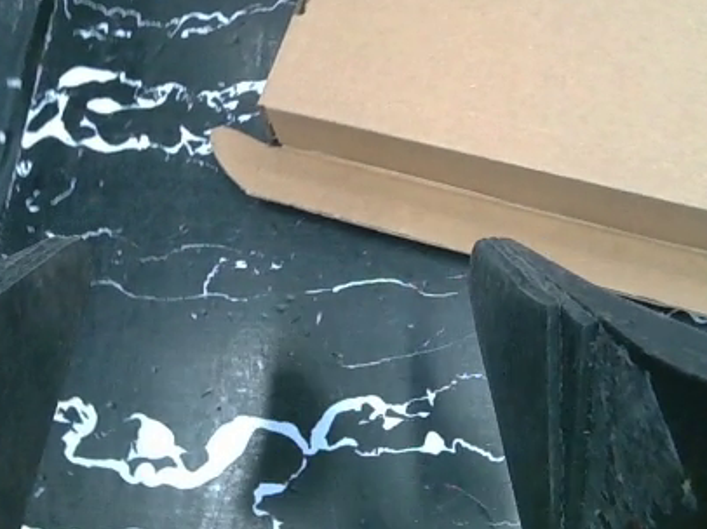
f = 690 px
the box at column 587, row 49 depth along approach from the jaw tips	10.2cm.
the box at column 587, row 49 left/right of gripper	Right.
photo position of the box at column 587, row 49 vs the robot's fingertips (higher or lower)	Higher.
